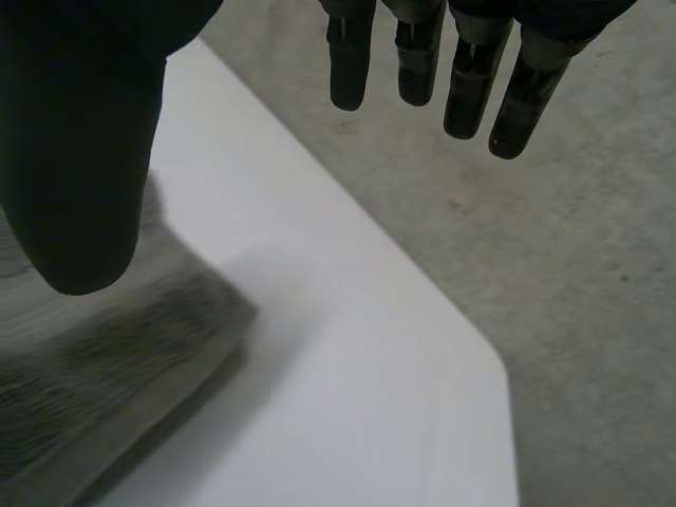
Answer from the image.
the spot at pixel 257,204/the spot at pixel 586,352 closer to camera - the spot at pixel 257,204
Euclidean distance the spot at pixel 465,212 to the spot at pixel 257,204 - 322 mm
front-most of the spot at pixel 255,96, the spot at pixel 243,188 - the spot at pixel 243,188
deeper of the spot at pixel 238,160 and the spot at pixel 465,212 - the spot at pixel 465,212
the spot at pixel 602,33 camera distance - 503 mm
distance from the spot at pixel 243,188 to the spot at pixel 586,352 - 564 mm
